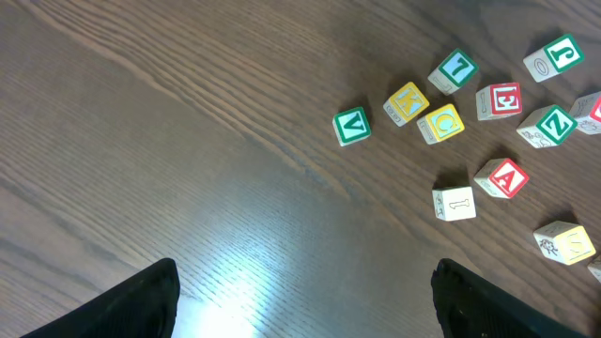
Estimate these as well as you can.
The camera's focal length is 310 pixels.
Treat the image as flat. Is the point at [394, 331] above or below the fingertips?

below

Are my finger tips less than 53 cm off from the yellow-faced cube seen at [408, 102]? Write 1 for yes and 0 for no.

1

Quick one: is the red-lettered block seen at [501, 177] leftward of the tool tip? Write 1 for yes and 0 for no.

0

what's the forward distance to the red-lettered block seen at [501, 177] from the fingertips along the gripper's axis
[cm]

19.1

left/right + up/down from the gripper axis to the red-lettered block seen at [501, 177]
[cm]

right 19.4, down 6.5

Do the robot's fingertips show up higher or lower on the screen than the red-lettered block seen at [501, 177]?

lower

